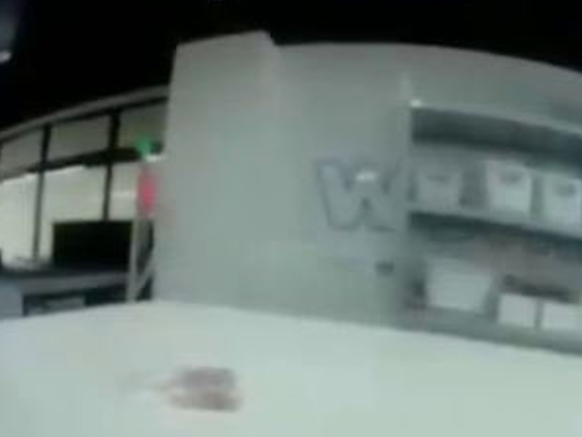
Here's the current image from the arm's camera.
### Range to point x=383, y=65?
264 centimeters

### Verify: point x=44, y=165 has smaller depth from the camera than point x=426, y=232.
no

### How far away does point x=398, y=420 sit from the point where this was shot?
37 centimeters

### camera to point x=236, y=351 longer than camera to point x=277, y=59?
no

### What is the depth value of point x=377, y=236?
242 centimeters

